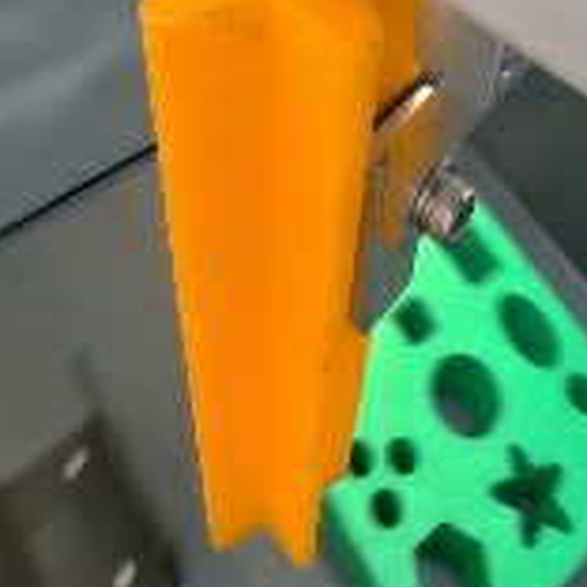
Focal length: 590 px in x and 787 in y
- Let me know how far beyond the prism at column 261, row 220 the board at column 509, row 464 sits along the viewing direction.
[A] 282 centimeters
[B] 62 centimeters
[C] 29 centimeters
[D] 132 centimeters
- [C]
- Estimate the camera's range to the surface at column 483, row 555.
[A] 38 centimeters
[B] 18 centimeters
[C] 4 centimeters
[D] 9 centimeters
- [A]
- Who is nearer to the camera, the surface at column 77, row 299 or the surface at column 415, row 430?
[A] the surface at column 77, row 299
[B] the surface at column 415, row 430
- [B]
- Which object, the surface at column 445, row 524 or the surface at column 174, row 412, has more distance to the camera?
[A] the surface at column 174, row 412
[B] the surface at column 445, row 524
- [A]
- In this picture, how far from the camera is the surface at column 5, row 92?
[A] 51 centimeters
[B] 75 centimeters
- [A]
